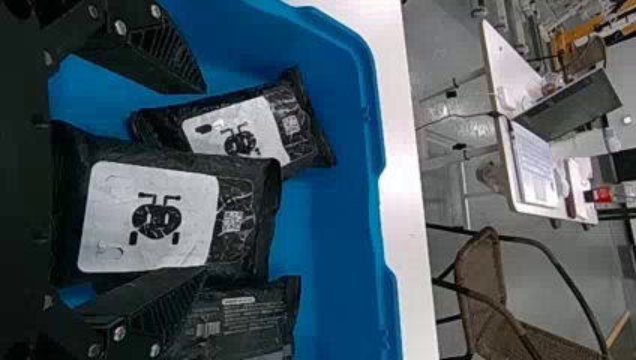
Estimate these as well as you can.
- Which is closer to where the photo was taken from, pixel column 134, row 186 or pixel column 333, row 293?
A: pixel column 333, row 293 B: pixel column 134, row 186
- B
- Which is closer to where the photo was taken from, pixel column 497, row 251 or pixel column 206, row 296?
A: pixel column 497, row 251 B: pixel column 206, row 296
- B
- Which is closer to where the photo was taken from, pixel column 221, row 320 or pixel column 285, row 21?
A: pixel column 221, row 320 B: pixel column 285, row 21
- A
- How far into the scene is pixel column 269, row 324, counting from the camera?
A: 33 cm B: 22 cm
- B
